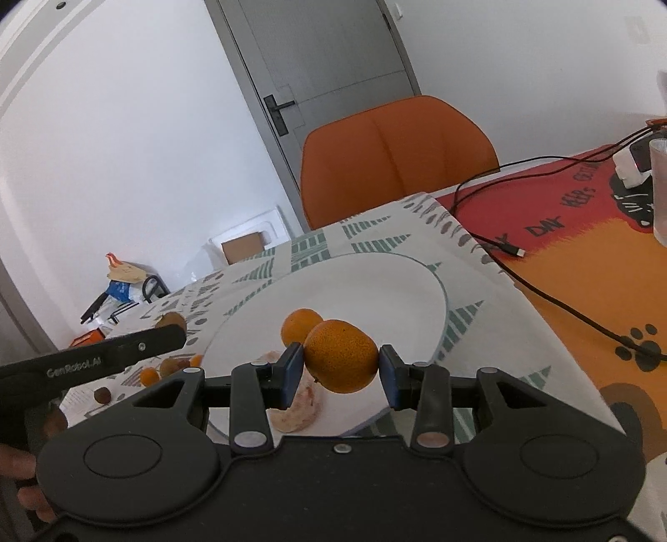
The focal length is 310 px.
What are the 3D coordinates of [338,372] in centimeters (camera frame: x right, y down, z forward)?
(-0.2, 3.9, 12.2)

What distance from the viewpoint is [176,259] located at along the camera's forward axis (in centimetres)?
173.9

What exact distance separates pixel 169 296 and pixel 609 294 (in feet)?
2.131

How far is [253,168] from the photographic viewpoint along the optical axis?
1.560 meters

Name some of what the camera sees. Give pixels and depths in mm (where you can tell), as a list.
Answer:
- kiwi (170, 320)
- orange (341, 361): 122 mm

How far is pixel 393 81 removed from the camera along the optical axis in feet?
4.602

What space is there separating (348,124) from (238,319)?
60.0cm

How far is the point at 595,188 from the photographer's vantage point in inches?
12.50

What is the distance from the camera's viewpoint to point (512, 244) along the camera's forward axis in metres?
0.294

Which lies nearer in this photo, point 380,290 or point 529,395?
point 529,395

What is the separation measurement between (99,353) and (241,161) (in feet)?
5.311

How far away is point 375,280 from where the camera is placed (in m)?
0.279

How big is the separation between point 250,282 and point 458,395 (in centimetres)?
38.5

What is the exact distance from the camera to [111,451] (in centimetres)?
4.2

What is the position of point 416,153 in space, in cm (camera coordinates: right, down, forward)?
(17.7, -29.5, 69.9)

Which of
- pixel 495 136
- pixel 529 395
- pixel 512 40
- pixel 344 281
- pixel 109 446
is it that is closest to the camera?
pixel 109 446

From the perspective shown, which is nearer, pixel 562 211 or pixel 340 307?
pixel 340 307

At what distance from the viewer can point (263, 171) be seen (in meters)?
1.574
